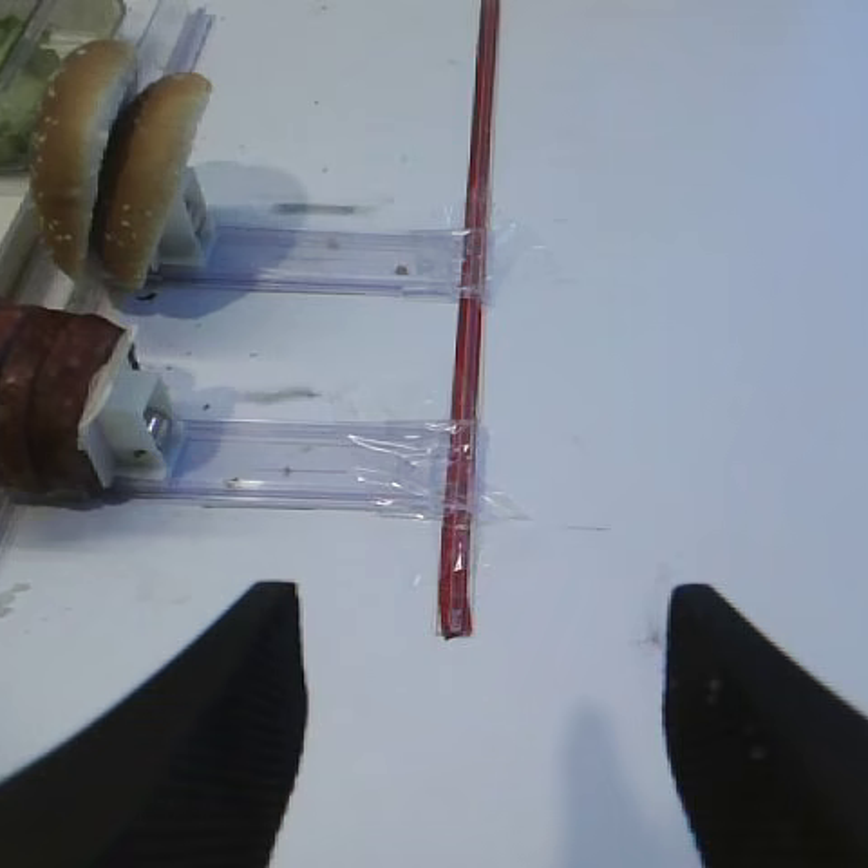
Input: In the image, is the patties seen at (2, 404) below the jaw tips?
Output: no
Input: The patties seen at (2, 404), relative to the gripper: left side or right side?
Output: left
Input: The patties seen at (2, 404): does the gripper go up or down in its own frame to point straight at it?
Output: down
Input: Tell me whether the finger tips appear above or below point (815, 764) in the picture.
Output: above
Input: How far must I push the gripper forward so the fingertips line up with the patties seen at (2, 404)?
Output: around 16.6 cm
